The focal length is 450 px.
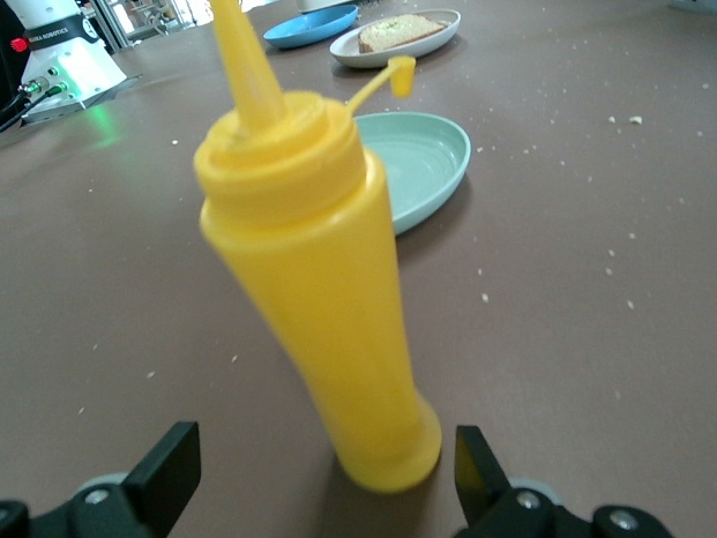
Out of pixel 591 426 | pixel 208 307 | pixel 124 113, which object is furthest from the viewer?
pixel 124 113

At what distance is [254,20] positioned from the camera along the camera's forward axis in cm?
126.4

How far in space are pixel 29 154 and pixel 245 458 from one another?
77.4cm

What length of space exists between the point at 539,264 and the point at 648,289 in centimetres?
5.6

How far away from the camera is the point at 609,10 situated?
58.3 centimetres

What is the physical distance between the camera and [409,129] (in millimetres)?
406

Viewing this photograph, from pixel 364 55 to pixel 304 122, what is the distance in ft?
1.920

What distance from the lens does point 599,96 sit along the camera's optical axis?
1.329 ft

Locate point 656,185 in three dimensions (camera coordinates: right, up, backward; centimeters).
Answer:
(19.5, 5.5, -28.9)

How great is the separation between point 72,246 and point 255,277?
41.9cm

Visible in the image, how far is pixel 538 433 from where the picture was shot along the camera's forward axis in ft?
0.609

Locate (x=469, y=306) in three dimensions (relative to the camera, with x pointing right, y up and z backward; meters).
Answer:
(0.062, -0.021, -0.249)

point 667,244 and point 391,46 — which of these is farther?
point 391,46

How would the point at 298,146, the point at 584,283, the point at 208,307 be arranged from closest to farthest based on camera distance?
1. the point at 298,146
2. the point at 584,283
3. the point at 208,307

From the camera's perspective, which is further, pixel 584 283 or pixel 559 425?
pixel 584 283

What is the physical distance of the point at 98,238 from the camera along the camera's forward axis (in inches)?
17.08

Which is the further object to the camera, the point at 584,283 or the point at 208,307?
the point at 208,307

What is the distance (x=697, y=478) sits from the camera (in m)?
0.160

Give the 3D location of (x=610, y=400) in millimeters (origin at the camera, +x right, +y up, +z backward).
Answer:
(108, -56, -189)

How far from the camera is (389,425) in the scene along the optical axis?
6.02 inches

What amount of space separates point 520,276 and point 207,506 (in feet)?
0.653

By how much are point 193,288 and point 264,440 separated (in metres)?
0.155

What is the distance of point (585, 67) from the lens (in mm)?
463
